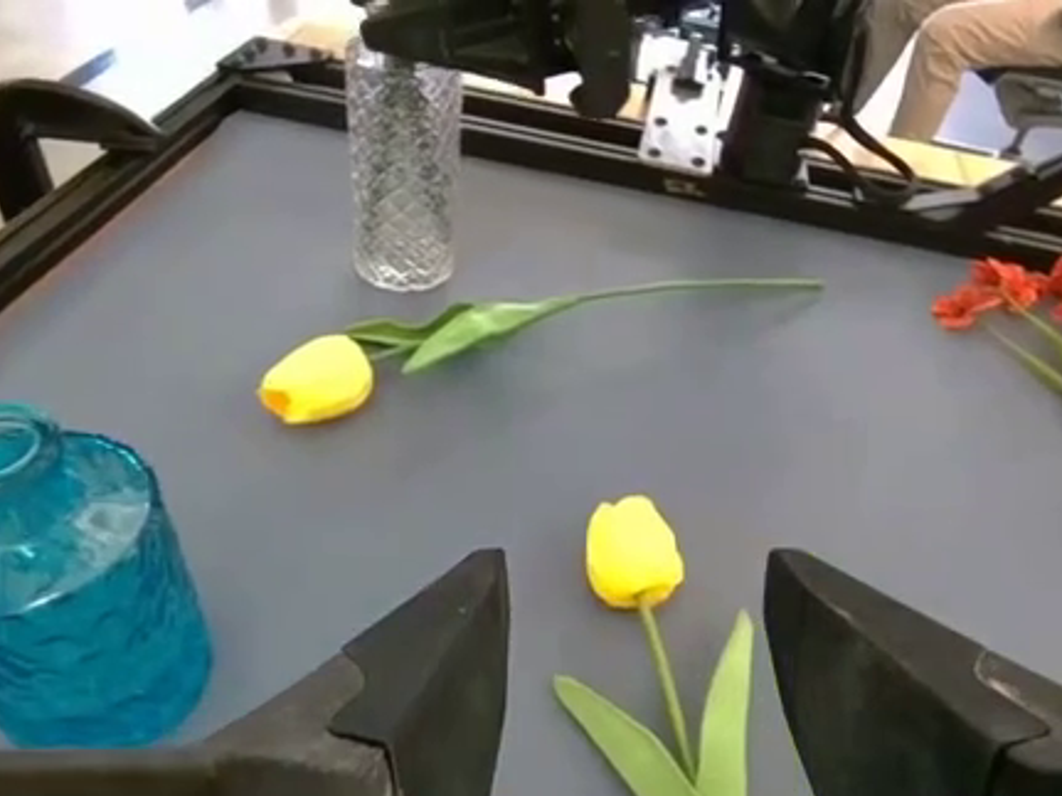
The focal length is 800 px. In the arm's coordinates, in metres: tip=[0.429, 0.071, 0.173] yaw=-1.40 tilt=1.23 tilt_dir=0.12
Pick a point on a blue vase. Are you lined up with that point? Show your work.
Blue vase: pixel (33, 575)
Going straight down, the gripper lands: below the picture
Gap right in the picture ≈ -0.125 m
Gap up in the picture ≈ 0.050 m
Picture right, in the arm's axes = (cos(yaw), sin(yaw)) = (cos(-1.40), sin(-1.40)) = (0.170, -0.985)
Picture up, in the arm's axes = (-sin(yaw), cos(yaw)) = (0.985, 0.170)
Move = gap right · picture right + gap up · picture up = -0.125 · (0.170, -0.985) + 0.050 · (0.985, 0.170) = (0.028, 0.132) m
Goal = tip + move = (0.429, 0.071) + (0.028, 0.132) = (0.457, 0.203) m
Length of the move = √(0.028² + 0.132²) = 0.135 m
Lined up (within 0.02 m)? 0.135 ≥ 0.02, so no
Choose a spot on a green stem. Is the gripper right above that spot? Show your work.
Green stem: pixel (646, 612)
Going straight down, the gripper lands: below the picture
Gap right in the picture ≈ 0.039 m
Gap up in the picture ≈ 0.116 m
Picture right, in the arm's axes = (cos(yaw), sin(yaw)) = (cos(-1.40), sin(-1.40)) = (0.170, -0.985)
Picture up, in the arm's axes = (-sin(yaw), cos(yaw)) = (0.985, 0.170)
Move = gap right · picture right + gap up · picture up = 0.039 · (0.170, -0.985) + 0.116 · (0.985, 0.170) = (0.121, -0.019) m
Goal = tip + move = (0.429, 0.071) + (0.121, -0.019) = (0.550, 0.052) m
Length of the move = √(0.121² + (-0.019)²) = 0.122 m
Lined up (within 0.02 m)? 0.122 ≥ 0.02, so no
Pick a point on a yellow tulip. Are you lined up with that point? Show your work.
Yellow tulip: pixel (319, 383)
Going straight down, the gripper lands: below the picture
Gap right in the picture ≈ -0.098 m
Gap up in the picture ≈ 0.203 m
Picture right, in the arm's axes = (cos(yaw), sin(yaw)) = (cos(-1.40), sin(-1.40)) = (0.170, -0.985)
Picture up, in the arm's axes = (-sin(yaw), cos(yaw)) = (0.985, 0.170)
Move = gap right · picture right + gap up · picture up = -0.098 · (0.170, -0.985) + 0.203 · (0.985, 0.170) = (0.183, 0.131) m
Goal = tip + move = (0.429, 0.071) + (0.183, 0.131) = (0.612, 0.202) m
Length of the move = √(0.183² + 0.131²) = 0.225 m
Lined up (within 0.02 m)? 0.225 ≥ 0.02, so no
